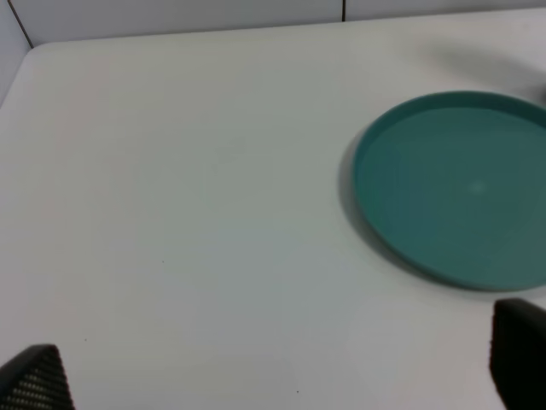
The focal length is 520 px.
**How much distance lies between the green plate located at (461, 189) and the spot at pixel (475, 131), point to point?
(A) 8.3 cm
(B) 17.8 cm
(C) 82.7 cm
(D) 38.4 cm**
A

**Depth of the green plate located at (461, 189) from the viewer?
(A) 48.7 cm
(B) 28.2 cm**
A

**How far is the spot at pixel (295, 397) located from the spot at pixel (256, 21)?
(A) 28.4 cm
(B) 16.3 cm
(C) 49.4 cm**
C

